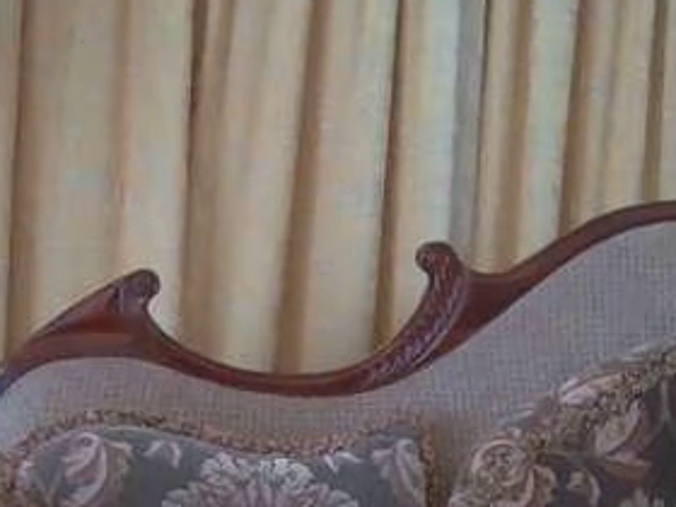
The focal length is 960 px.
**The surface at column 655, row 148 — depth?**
2.50 meters or so.

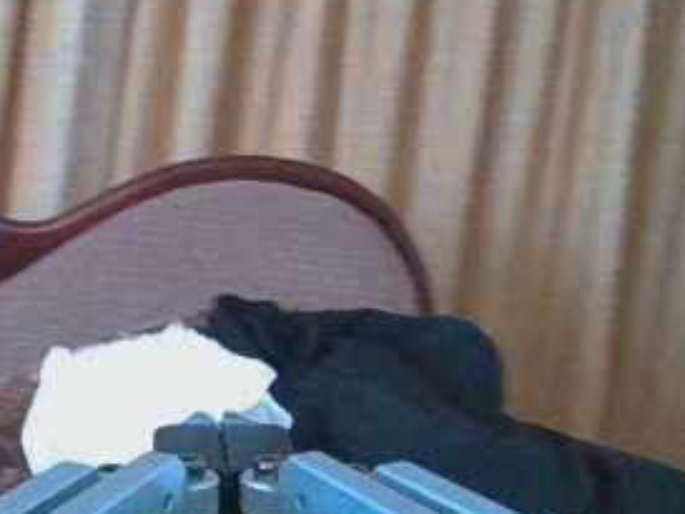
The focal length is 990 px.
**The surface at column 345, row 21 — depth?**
2.17 meters or so.

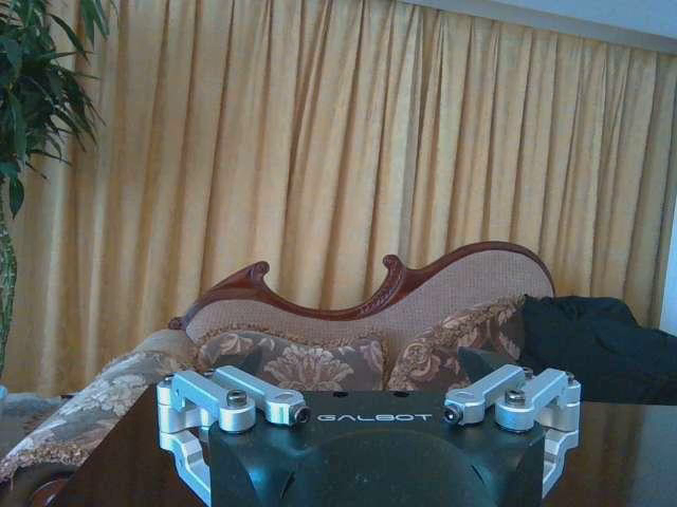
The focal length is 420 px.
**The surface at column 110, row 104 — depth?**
2.07 meters or so.

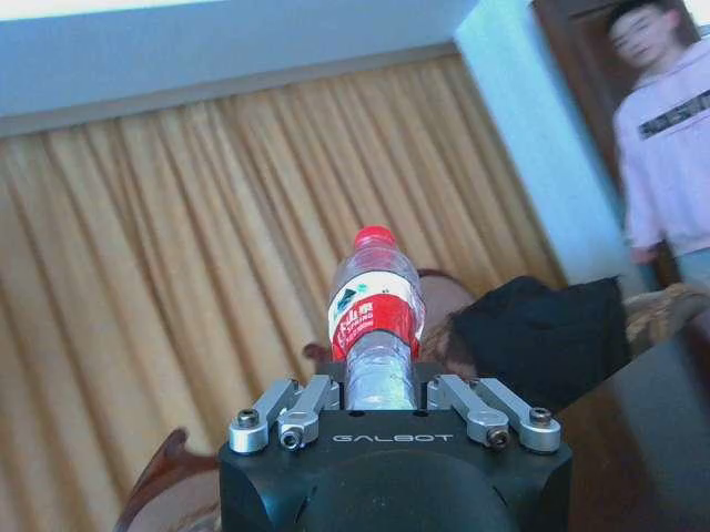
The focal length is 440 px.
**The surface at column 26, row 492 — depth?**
1.73 meters or so.

